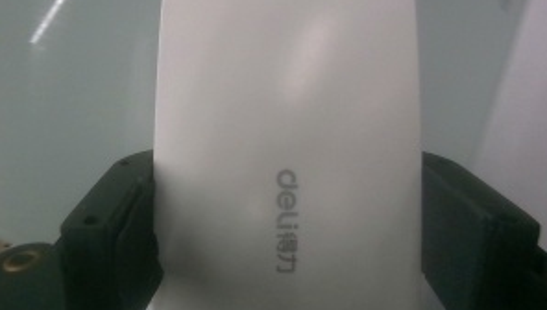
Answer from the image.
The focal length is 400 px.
how far away is the eraser at <285, 117> from the camera in this shot
Round it.
9 cm

Point <28, 261> — depth? Round it.
6 cm

How far is point <193, 91> from me, looking through this camera? Round it.
9 cm

please estimate depth for point <183, 141>
Round it.
9 cm

